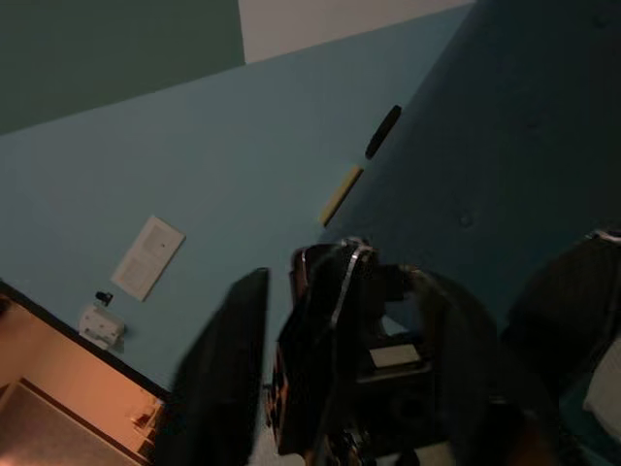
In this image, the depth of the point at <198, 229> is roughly 85.4 cm.
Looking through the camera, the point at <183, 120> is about 85.5 cm away.
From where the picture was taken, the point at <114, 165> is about 87.1 cm away.
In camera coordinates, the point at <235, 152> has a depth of 84.5 cm.
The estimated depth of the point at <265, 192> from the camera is 83.8 cm.
